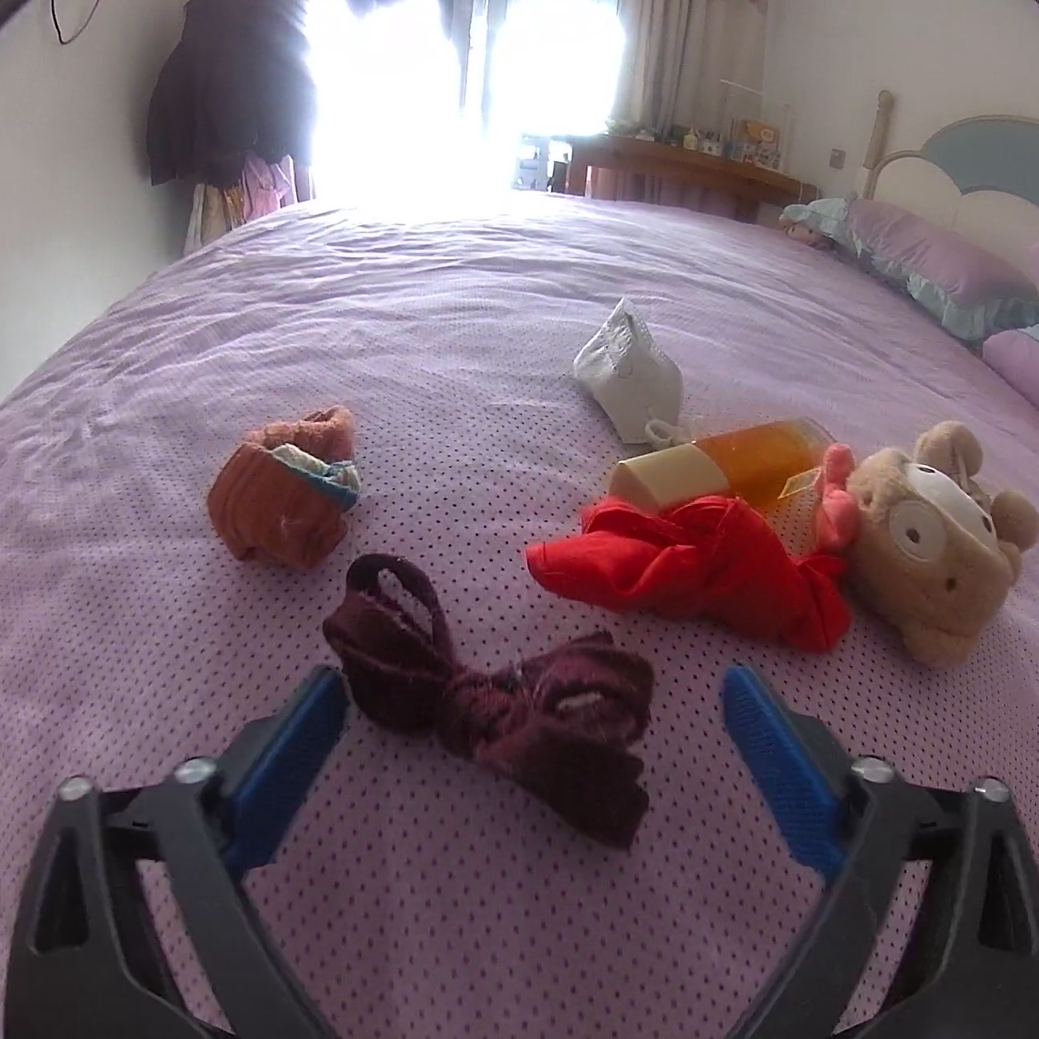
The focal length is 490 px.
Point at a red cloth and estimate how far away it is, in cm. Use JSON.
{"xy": [700, 568], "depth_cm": 13.9}
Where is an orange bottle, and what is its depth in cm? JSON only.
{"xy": [740, 468], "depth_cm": 17.9}
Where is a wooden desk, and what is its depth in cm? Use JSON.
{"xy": [684, 169], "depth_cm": 147.1}
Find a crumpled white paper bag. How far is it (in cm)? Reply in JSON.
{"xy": [632, 380], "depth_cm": 22.0}
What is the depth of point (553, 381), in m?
0.26
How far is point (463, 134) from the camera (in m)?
1.74
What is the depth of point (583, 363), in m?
0.25
